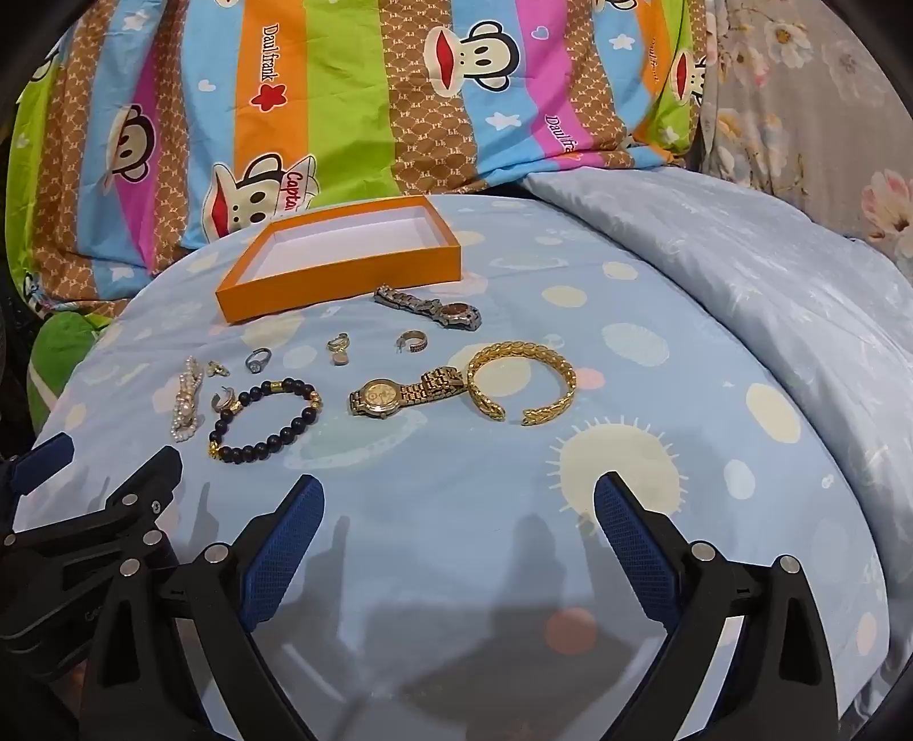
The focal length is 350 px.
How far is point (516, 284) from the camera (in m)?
0.277
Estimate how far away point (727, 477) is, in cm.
13.7
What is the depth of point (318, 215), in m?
0.390
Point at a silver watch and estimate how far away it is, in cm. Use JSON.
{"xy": [448, 314], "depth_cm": 23.2}
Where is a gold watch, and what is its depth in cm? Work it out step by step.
Position in the image: (378, 397)
Opposite edges: (350, 408), (459, 372)
Apparent size = √((459 − 350)² + (408 − 372)²) = 115 px
True size ≈ 6.1 cm
Depth = focal length × true size ÷ apparent size = 350 × 6.1 ÷ 115 = 18.6 cm
